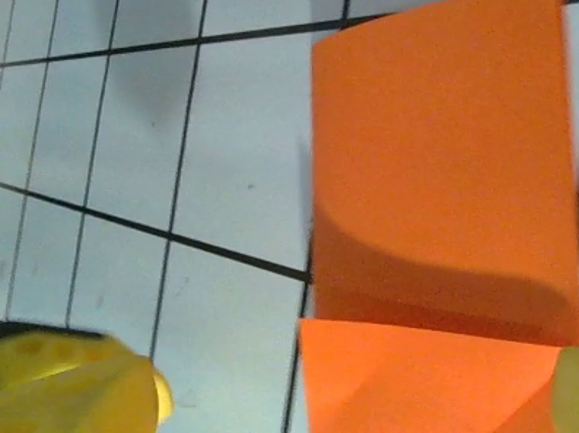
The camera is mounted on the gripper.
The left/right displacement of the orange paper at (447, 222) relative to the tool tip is 0.032 m to the right.
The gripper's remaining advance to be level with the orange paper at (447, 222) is 0.090 m.
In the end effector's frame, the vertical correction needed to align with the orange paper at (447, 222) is 0.024 m down.
